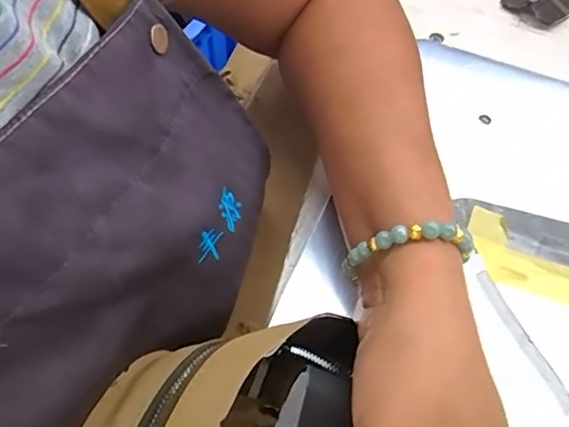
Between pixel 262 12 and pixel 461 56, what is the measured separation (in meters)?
0.188

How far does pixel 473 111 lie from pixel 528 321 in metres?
0.197

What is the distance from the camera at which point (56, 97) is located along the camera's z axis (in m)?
0.176

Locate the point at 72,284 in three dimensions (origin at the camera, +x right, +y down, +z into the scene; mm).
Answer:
(-74, 25, 180)

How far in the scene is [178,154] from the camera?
8.54 inches

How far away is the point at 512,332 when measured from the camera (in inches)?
10.80

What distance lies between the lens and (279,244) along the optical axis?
0.326 metres

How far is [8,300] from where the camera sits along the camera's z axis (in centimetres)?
16.5

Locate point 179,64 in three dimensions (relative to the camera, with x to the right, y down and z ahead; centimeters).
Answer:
(-4.7, -6.7, 22.9)

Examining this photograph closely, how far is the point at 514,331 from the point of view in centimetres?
27.5

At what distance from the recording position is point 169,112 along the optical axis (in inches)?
8.48

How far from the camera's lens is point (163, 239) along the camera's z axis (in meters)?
0.202

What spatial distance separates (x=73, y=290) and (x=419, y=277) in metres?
0.130

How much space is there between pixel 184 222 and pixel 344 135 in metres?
0.103

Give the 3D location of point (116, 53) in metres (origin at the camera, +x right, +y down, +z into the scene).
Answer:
(-0.064, -0.061, 0.194)

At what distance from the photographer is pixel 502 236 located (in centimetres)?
31.4

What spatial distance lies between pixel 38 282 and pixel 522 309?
0.798 feet
